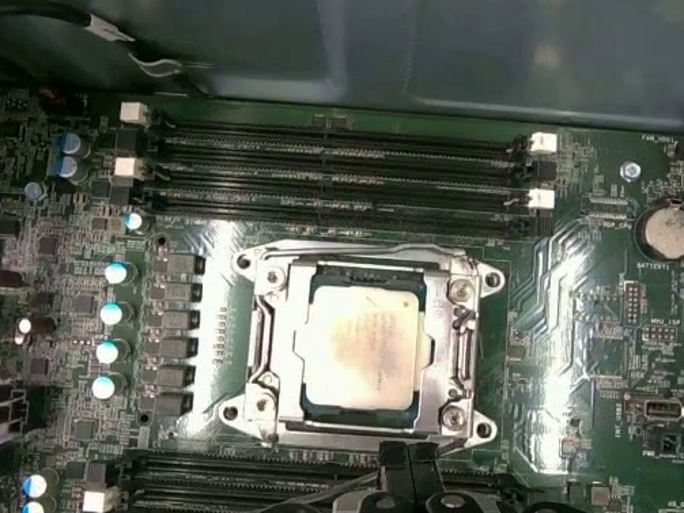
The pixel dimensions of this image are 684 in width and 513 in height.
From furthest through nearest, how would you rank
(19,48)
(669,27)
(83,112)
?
1. (83,112)
2. (19,48)
3. (669,27)

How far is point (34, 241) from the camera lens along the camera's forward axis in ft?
0.687

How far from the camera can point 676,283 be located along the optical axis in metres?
0.200

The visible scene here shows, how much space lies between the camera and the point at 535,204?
187 millimetres

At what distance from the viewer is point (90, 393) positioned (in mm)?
204

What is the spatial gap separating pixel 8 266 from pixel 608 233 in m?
0.229

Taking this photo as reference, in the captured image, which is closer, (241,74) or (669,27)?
(669,27)

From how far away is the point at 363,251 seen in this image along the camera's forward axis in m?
0.201

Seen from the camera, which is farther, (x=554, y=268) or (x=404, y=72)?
(x=554, y=268)

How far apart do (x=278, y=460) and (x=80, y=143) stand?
137 mm

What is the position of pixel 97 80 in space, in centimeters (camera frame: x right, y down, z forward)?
(-9.2, -6.6, 20.9)

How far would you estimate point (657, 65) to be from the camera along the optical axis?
158mm

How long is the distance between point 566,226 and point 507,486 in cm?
9.9

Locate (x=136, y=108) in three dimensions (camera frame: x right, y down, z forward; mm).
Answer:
(-72, -52, 193)

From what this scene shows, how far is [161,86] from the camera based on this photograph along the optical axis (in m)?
0.209

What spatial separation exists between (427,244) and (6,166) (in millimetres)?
164

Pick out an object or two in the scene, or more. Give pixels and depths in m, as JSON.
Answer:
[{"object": "cpu cover", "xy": [269, 335], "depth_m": 0.198}, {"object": "coin battery", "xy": [665, 232], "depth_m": 0.195}]

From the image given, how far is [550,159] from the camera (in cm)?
19.0
